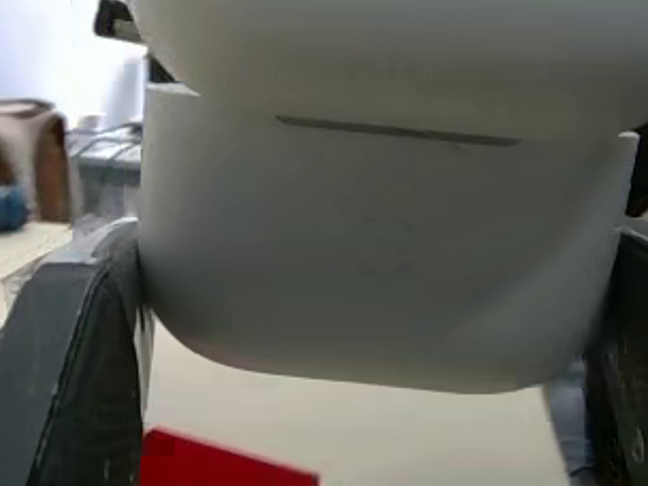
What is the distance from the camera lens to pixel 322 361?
0.091 m

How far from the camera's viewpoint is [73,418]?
6.7 cm

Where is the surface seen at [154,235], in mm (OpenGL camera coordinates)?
(-18, 1, -90)

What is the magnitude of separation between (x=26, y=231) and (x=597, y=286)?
2.560 feet

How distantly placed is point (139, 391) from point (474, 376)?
36 mm

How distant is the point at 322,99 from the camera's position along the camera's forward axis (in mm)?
76

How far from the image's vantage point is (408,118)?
0.078 meters

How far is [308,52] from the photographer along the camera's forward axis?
0.236 ft

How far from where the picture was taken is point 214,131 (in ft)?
0.274

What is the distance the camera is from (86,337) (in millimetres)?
73

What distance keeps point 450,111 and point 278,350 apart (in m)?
0.032

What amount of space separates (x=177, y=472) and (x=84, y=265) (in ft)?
0.887

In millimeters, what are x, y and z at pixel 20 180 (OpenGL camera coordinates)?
(-387, 80, -1044)

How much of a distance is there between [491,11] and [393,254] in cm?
2.8

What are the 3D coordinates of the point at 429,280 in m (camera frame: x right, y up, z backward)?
(0.011, -0.004, -0.088)

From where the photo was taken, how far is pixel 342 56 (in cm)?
7.2

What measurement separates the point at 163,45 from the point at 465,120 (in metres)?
0.029

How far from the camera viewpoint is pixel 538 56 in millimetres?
71
